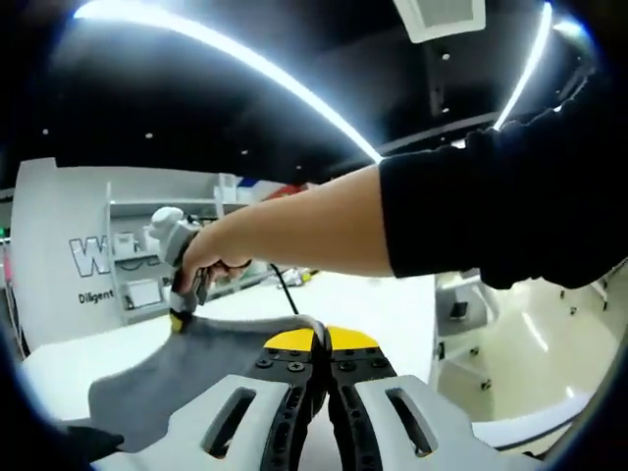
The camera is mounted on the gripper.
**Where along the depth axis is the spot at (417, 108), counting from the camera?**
316.8 cm

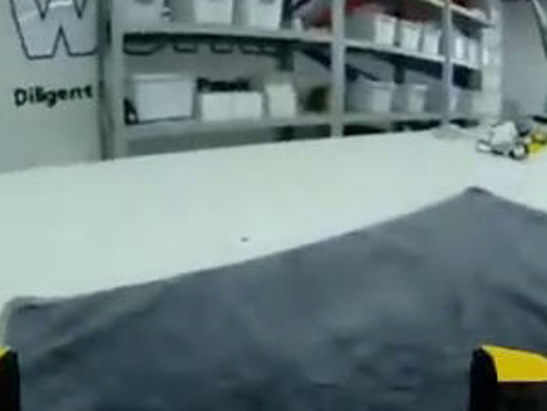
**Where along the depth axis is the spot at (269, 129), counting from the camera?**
310.9 cm

